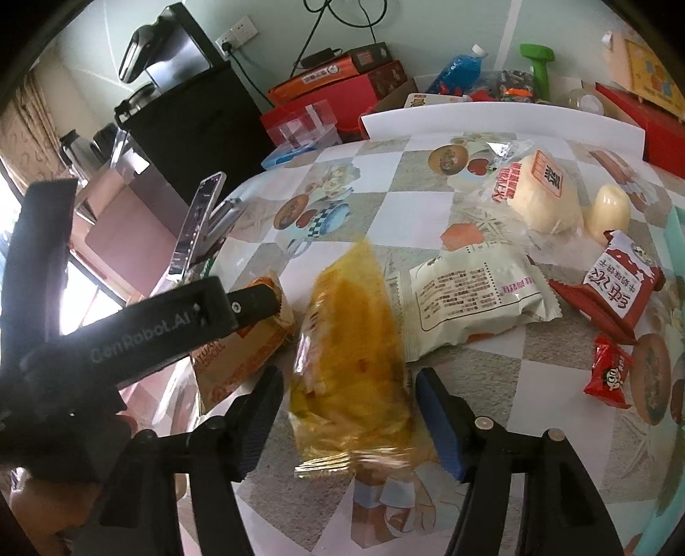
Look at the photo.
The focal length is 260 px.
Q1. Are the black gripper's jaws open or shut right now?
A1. Open

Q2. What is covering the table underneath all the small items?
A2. A checked tablecloth with printed pictures

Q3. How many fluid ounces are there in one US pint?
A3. One US pint is 16 US fluid ounces.

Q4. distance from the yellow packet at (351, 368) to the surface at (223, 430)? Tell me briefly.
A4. Around 2.2 inches, point to point.

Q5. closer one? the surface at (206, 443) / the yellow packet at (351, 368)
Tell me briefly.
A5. The surface at (206, 443) is closer.

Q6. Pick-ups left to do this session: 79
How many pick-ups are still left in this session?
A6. 79 pick-ups

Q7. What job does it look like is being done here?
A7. Picking up a packaged snack

